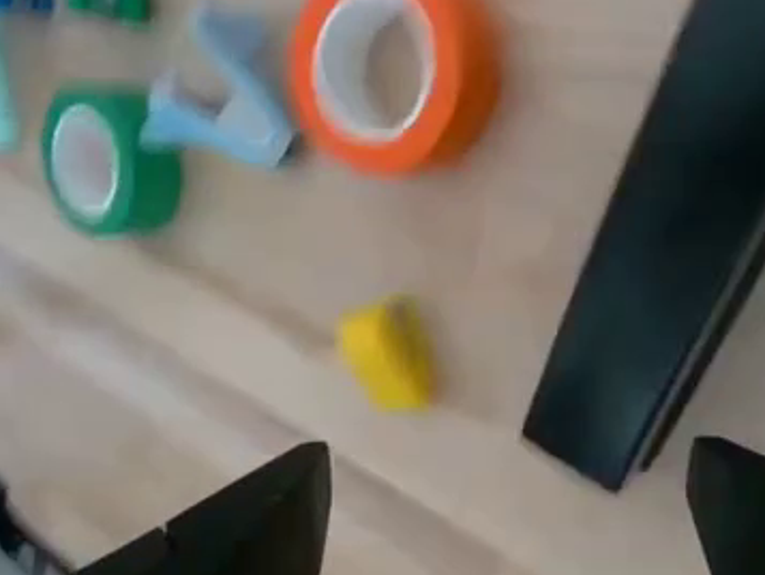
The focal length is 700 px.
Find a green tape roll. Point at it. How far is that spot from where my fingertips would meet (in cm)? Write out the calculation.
Where the fingertips would meet: pixel (509, 467), depth ≈ 10.9 cm
Green tape roll: pixel (110, 179), depth ≈ 27.9 cm
Forward = object depth - fingertip depth = 27.9 - 10.9 = 17.0 cm
Right of the fingertips ≈ -14.4 cm
Down from the fingertips ≈ -8.7 cm
Straight-line distance = √(forward² + right² + down²) = √(17.0² + (-14.4)² + (-8.7)²) = 23.9 cm
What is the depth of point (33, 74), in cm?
32.5
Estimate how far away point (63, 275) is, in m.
0.354
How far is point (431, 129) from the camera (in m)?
0.196
